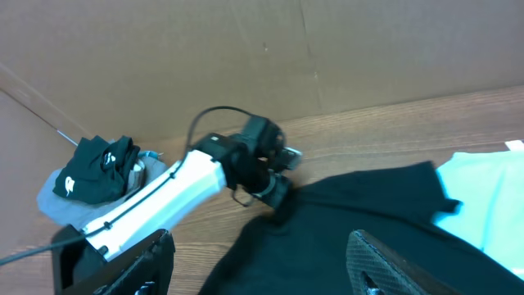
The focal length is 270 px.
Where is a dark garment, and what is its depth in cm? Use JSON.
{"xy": [92, 179], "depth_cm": 67.5}
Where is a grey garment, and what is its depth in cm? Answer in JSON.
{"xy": [71, 212], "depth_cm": 66.5}
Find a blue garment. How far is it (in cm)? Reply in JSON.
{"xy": [481, 176], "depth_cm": 52.0}
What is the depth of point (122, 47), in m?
0.656
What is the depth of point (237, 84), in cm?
72.3
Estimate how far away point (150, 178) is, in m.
0.757
